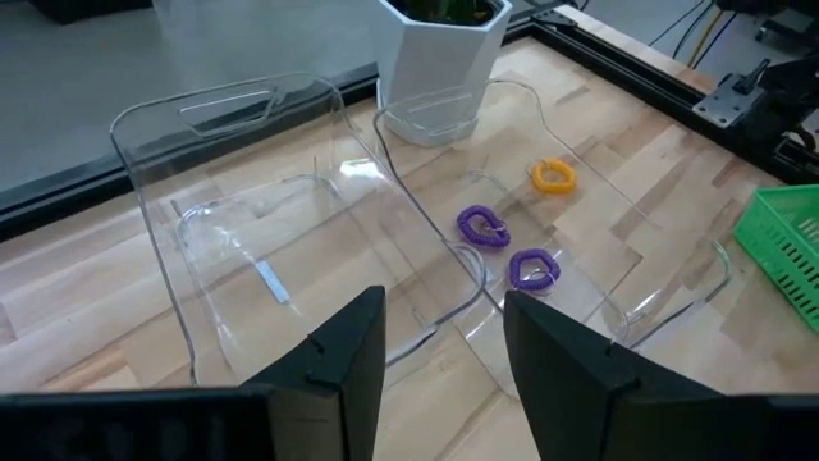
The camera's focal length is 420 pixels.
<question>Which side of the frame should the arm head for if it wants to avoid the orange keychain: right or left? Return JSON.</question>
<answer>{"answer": "left"}</answer>
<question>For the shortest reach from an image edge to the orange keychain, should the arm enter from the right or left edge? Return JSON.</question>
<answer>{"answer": "right"}</answer>
